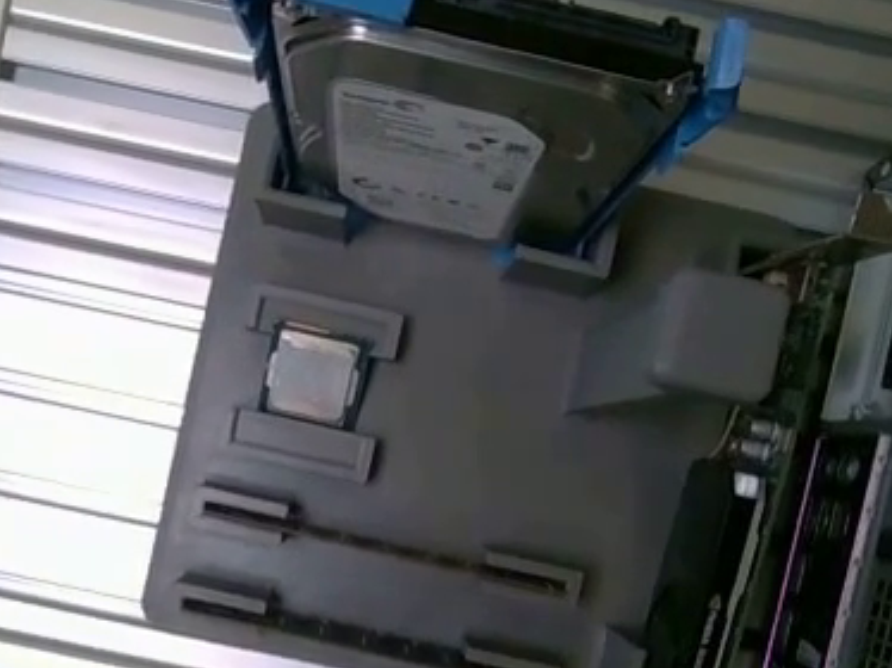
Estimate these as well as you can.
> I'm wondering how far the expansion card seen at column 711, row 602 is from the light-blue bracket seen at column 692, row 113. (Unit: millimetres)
146 millimetres
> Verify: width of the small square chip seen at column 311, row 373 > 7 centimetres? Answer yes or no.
no
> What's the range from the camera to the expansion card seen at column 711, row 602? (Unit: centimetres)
29.1 centimetres
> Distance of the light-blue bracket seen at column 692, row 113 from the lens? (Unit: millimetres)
220 millimetres
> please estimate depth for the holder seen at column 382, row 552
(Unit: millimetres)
361 millimetres
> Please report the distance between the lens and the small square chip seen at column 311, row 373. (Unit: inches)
13.9 inches
